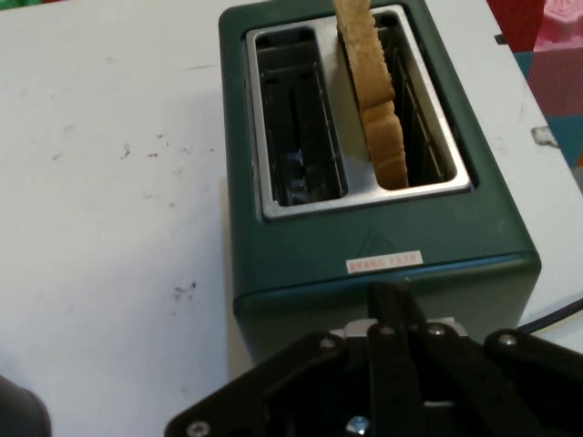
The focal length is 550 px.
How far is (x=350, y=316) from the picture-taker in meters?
0.236

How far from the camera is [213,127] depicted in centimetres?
53.5

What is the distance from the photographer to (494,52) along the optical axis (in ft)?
1.784

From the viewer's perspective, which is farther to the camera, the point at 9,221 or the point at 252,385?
the point at 9,221

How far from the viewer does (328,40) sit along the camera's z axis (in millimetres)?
321

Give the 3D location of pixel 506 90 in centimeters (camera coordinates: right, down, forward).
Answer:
(19.7, -11.7, 51.2)

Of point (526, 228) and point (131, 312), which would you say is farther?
point (131, 312)

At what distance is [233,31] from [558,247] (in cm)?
27.9

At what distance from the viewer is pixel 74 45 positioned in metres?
0.645

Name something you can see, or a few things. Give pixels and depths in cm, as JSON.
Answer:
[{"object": "bread", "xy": [374, 101], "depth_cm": 24.7}]

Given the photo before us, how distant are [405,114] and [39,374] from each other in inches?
12.40

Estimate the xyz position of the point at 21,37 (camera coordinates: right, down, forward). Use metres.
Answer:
(-0.326, -0.217, 0.670)

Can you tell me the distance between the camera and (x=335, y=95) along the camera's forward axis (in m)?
0.294

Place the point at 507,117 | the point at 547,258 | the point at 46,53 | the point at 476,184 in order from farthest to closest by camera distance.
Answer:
the point at 46,53 → the point at 507,117 → the point at 547,258 → the point at 476,184

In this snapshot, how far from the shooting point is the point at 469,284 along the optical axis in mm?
228

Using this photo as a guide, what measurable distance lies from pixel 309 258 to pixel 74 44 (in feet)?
1.757

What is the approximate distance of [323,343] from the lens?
136mm

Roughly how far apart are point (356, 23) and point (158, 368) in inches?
10.82
